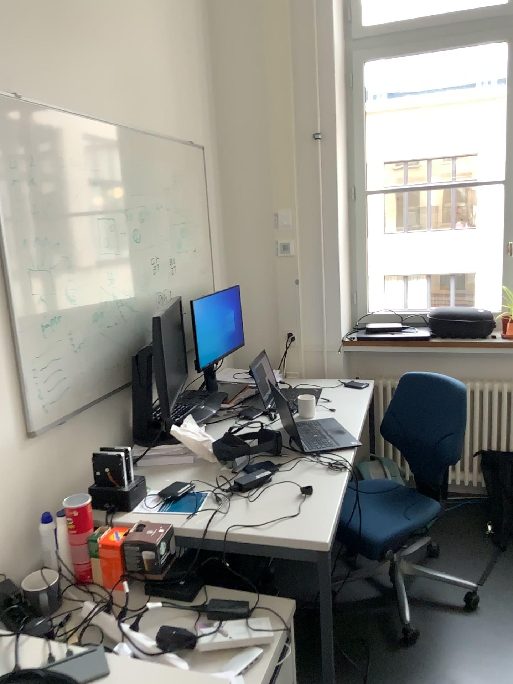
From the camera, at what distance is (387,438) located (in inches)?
104

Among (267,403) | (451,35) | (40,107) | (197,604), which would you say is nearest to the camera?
(197,604)

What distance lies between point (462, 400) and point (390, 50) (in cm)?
194

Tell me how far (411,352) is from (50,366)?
2.07 m

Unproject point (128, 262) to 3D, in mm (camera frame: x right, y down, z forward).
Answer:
(-506, -289, 2258)

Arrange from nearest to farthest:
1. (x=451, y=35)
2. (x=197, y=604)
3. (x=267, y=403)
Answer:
(x=197, y=604), (x=267, y=403), (x=451, y=35)

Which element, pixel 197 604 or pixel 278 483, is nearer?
pixel 197 604

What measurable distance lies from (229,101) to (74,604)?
2.59 meters

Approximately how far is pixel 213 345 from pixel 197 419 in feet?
2.38

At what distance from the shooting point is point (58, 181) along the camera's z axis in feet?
6.04

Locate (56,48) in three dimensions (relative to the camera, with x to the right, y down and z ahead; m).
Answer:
(-0.65, -0.93, 1.85)

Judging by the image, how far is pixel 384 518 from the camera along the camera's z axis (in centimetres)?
228

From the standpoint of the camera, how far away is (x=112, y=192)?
2.14 meters

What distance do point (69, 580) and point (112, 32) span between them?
193 centimetres

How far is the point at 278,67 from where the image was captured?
3004 millimetres

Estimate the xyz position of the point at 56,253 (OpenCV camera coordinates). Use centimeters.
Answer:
(-64, -26, 183)

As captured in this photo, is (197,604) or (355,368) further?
(355,368)

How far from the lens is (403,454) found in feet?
8.53

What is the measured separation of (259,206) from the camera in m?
3.18

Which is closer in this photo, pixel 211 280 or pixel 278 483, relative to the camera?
pixel 278 483

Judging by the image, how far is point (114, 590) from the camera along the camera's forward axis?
1613 mm

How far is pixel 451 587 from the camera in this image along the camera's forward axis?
2367mm

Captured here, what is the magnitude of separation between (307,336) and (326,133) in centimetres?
110
